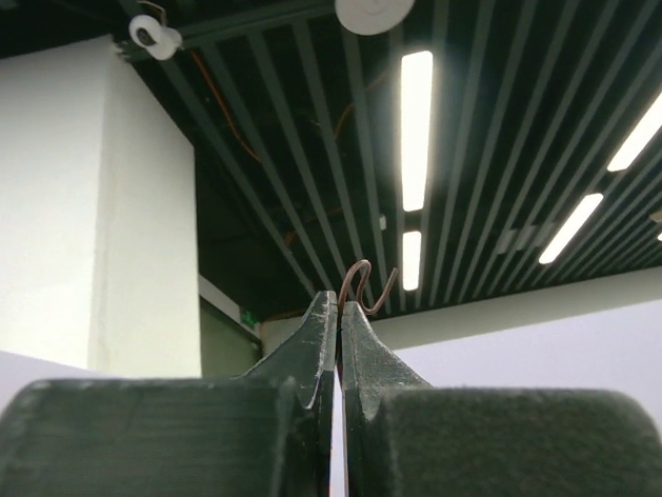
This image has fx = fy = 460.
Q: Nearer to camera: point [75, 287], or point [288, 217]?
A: point [75, 287]
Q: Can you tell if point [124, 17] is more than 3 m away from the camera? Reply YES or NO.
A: NO
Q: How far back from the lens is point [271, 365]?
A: 0.09 m
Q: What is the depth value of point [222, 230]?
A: 2.67 m
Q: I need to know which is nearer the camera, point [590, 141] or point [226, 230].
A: point [590, 141]
